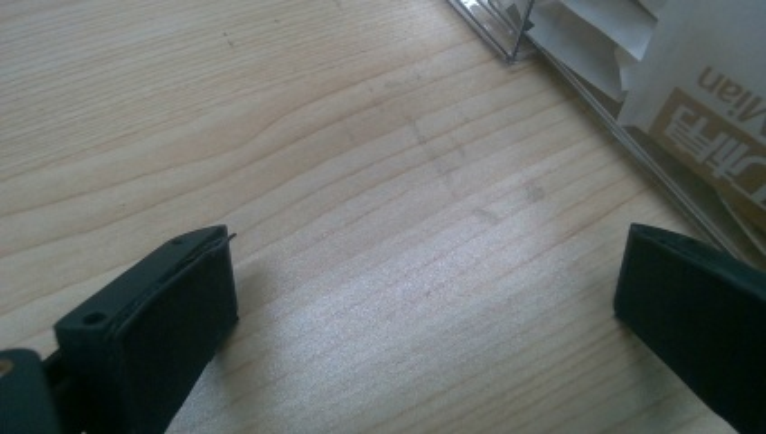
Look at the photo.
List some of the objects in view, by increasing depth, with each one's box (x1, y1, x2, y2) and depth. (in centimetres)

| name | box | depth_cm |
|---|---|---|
| white paper packet | [618, 0, 766, 230] | 9.6 |
| white paper packet | [528, 2, 623, 101] | 12.6 |

